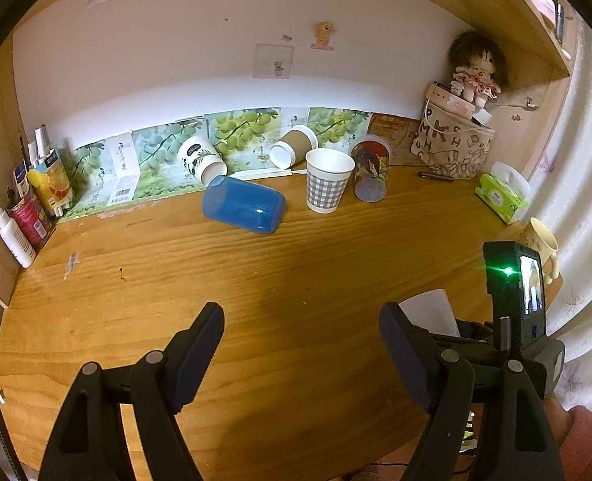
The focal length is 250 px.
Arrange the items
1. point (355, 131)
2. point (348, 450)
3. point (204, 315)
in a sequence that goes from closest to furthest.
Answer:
point (204, 315) → point (348, 450) → point (355, 131)

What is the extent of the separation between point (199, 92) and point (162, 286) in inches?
13.18

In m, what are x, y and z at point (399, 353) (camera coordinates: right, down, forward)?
(0.040, 0.043, 0.083)

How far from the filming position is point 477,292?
0.297 metres

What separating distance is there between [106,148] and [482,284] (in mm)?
714

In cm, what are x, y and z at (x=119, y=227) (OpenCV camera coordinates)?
(-28.2, -2.1, 32.3)

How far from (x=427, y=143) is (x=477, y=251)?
1.027 feet

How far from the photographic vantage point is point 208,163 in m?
0.366

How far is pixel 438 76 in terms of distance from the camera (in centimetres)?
45.3

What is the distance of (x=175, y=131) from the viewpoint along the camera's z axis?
1.299ft

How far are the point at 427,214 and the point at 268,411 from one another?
40.5 centimetres

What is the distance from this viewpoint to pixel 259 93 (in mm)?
402

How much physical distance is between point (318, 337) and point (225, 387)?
10.8cm

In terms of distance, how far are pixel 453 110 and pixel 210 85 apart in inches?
20.24

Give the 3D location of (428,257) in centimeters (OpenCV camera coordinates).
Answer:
(20.0, 2.6, 33.7)

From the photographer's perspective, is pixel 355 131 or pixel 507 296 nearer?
pixel 507 296

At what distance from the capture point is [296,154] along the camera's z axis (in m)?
0.431

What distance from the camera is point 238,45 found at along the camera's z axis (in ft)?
1.056

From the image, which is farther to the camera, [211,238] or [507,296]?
[211,238]

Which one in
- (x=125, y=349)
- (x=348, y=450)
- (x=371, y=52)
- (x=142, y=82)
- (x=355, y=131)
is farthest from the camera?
(x=355, y=131)

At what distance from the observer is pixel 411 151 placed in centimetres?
59.9

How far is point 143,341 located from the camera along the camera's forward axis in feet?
0.705
